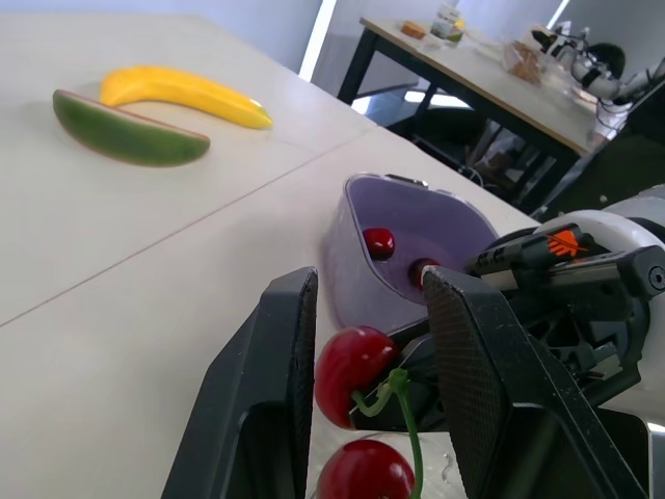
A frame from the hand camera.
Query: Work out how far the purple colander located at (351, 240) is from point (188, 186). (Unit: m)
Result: They're about 0.174 m apart.
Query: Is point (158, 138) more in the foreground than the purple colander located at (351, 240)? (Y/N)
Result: N.
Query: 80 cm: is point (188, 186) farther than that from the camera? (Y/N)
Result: N.
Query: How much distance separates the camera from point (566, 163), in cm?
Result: 106.5 cm from the camera.
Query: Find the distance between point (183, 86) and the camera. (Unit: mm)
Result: Looks like 457 mm.
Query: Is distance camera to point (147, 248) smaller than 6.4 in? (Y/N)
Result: N.
